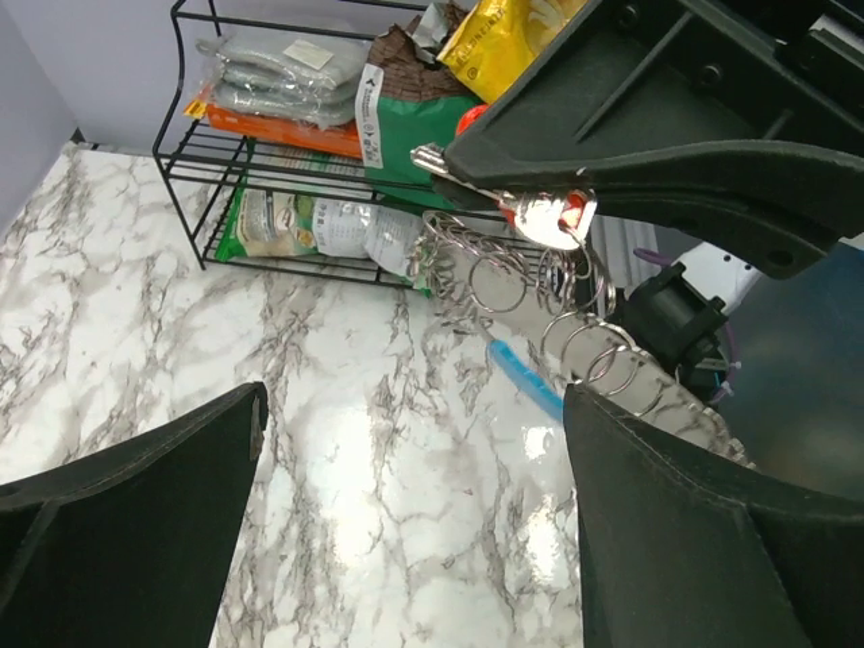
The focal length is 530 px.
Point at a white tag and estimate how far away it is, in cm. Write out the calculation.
Location: (307, 53)
Endpoints: (291, 45), (326, 62)
Apparent size = √((326 - 291)² + (62 - 45)²) = 39 px
Physical size ≈ 4.0 cm
Distance = focal length · physical size / apparent size = 530 · 4.0 / 39 = 54.4 cm
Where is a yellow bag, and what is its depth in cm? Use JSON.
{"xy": [502, 34], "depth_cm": 41.4}
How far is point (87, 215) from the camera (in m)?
0.68
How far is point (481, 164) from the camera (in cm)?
14.1
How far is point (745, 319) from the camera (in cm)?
65.7
